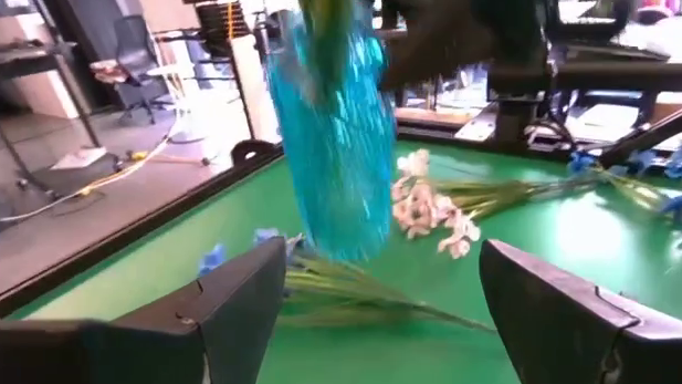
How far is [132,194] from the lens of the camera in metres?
2.663

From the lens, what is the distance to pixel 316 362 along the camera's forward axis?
0.282 m

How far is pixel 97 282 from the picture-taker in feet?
1.334

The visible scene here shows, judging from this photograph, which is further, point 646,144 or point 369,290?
point 646,144

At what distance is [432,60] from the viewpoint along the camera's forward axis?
0.136 metres

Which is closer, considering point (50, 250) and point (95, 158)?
point (50, 250)

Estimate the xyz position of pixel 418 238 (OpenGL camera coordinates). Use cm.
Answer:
(8.8, -5.3, -40.2)

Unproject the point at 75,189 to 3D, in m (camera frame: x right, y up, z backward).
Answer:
(-1.998, 0.016, -2.716)

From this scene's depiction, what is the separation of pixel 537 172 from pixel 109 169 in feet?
10.892

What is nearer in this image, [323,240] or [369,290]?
[323,240]

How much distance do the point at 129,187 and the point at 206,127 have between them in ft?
3.618

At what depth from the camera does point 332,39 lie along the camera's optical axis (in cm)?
13.0

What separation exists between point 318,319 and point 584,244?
0.282m

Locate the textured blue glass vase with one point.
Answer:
(329,126)

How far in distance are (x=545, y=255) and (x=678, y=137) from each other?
0.989ft

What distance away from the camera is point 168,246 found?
17.90 inches

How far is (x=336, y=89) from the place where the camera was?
0.137 metres

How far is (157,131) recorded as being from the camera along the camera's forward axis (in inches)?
147.61
